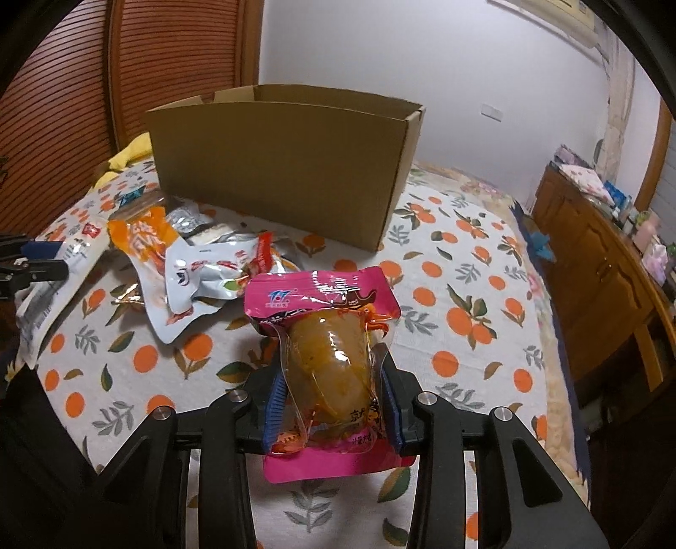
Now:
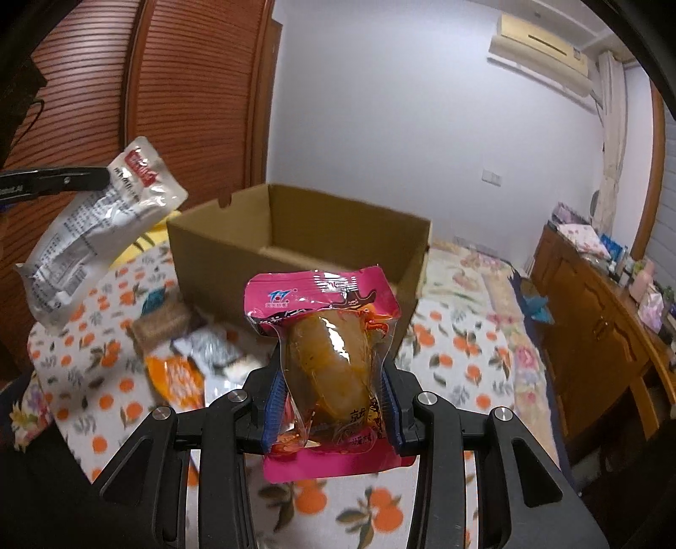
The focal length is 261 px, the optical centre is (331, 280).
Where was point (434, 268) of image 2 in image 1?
[432, 191]
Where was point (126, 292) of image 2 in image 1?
[106, 202]
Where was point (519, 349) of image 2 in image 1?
[523, 273]
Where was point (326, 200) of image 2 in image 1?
[313, 92]
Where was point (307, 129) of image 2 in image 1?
[298, 64]
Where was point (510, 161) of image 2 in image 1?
[511, 98]
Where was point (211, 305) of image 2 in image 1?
[190, 188]
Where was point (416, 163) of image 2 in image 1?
[413, 95]
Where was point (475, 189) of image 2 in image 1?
[474, 123]
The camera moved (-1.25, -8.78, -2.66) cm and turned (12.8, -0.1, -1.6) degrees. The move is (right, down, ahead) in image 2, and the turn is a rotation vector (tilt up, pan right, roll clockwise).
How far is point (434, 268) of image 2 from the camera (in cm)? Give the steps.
In image 1: (432, 191)
Lens distortion: too large to triangulate
Depth by eye ≈ 113.9 cm
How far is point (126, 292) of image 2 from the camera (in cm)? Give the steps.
In image 1: (106, 202)
Lens distortion: too large to triangulate
Depth by eye ≈ 33.0 cm
